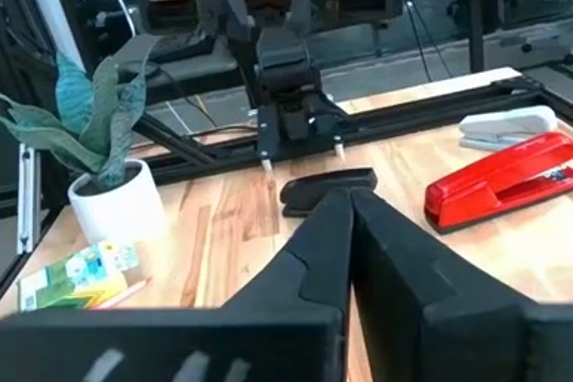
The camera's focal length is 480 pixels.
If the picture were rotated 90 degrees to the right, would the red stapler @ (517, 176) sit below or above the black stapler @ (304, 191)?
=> below
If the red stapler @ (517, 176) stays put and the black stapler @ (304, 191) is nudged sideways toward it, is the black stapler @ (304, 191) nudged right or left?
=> right
